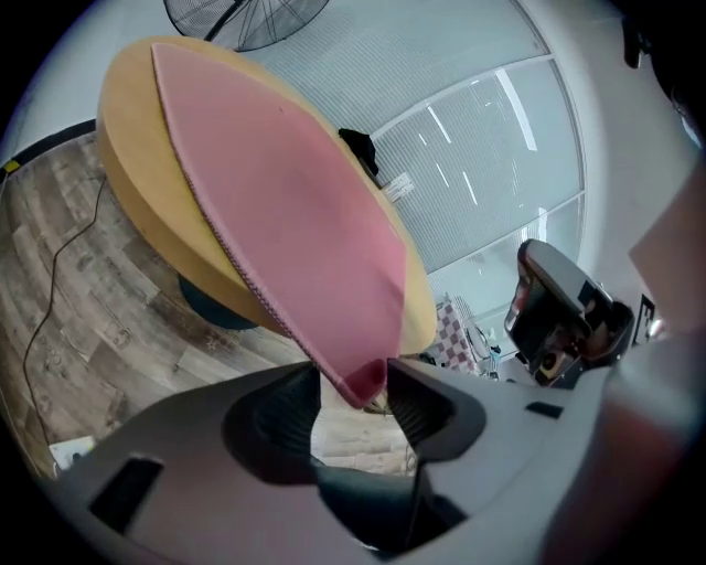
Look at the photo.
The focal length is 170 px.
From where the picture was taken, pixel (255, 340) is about 67.8cm away.
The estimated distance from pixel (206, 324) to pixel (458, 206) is 151.0cm.
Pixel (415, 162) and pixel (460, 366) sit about 136.1cm from each other.
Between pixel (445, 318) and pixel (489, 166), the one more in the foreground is pixel (489, 166).
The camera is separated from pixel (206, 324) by 53.7cm.
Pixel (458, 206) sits 93.6cm from the camera.
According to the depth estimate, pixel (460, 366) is 98.5cm from the camera.
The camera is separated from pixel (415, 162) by 79.8cm.
